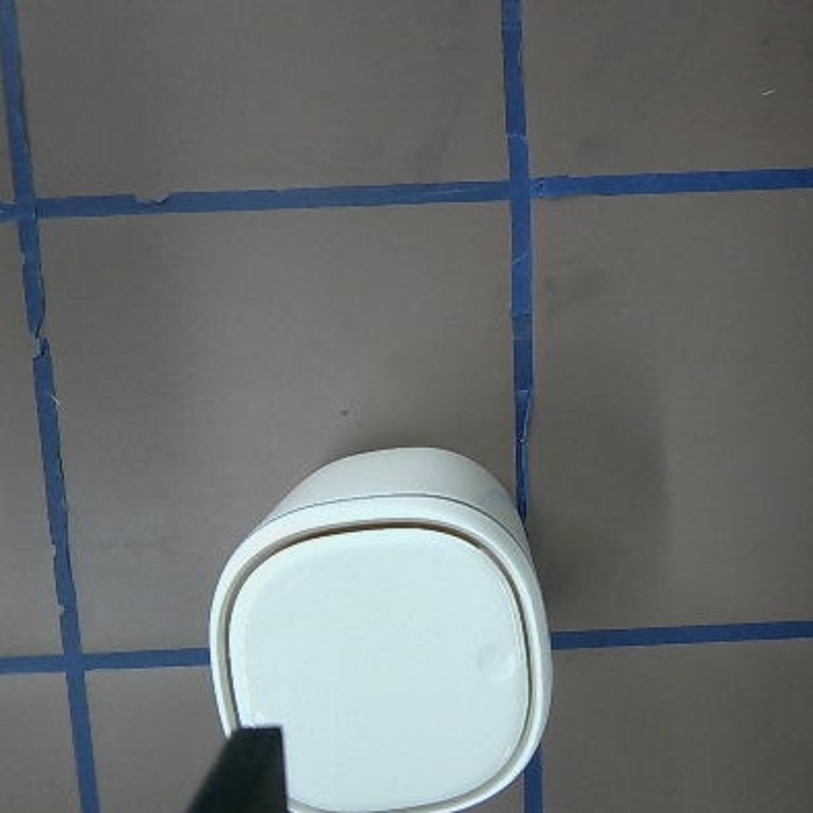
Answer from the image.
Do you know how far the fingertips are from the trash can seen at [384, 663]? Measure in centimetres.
21.3 cm
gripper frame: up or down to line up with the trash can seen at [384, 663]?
down
